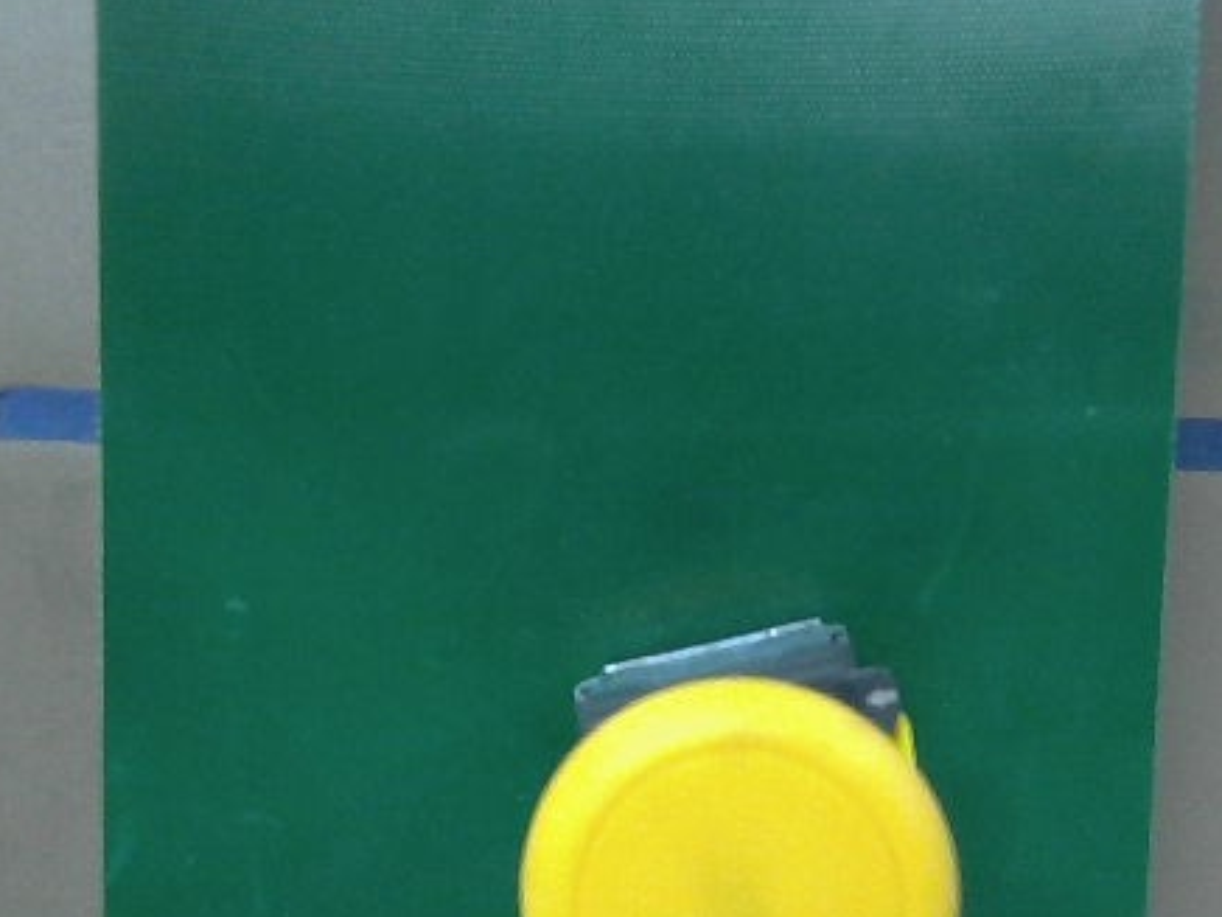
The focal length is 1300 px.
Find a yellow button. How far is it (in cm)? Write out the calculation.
Position in the image: (744, 867)
Endpoints: (522, 895), (957, 895)
Size in the image = 957 - 522 = 435 px
True size ~ 4.9 cm
Depth = focal length * true size / size in the image = 1300 * 4.9 / 435 = 14.6 cm
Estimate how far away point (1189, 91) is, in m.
0.173
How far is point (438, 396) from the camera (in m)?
0.181
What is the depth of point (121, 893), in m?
0.187
